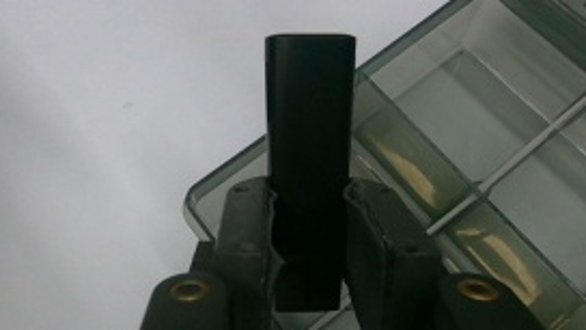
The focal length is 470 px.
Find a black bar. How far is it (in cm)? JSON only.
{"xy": [309, 59], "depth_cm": 8.4}
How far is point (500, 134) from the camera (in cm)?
17.3
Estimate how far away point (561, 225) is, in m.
0.162
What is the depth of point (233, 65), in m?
0.190
